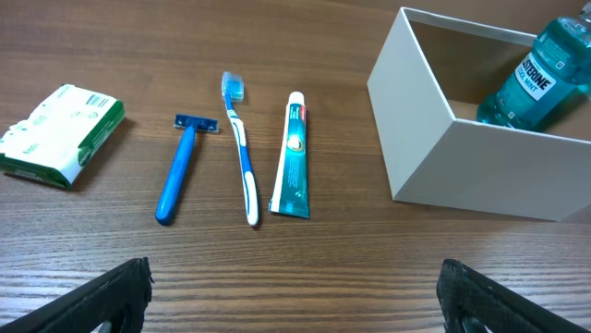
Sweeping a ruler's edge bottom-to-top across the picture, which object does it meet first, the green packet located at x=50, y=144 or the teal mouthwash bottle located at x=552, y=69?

the green packet

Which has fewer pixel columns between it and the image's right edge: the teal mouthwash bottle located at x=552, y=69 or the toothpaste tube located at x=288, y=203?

the teal mouthwash bottle

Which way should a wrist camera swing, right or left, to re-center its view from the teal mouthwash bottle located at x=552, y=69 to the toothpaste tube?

left

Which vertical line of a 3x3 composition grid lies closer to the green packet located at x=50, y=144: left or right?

left

